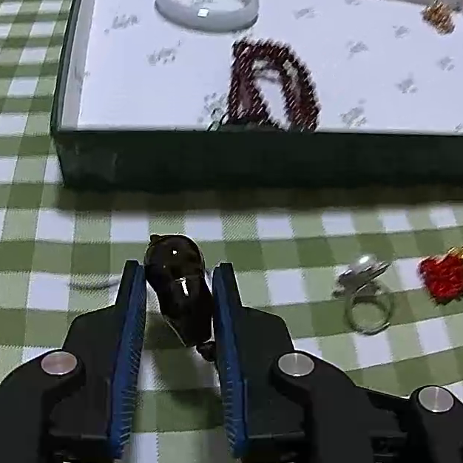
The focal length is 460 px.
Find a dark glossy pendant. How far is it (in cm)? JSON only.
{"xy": [177, 280], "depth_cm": 12.0}
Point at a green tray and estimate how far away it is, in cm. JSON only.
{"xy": [328, 158], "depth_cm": 18.2}
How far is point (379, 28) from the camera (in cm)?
30.5
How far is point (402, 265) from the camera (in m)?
0.174
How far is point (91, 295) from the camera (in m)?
0.156
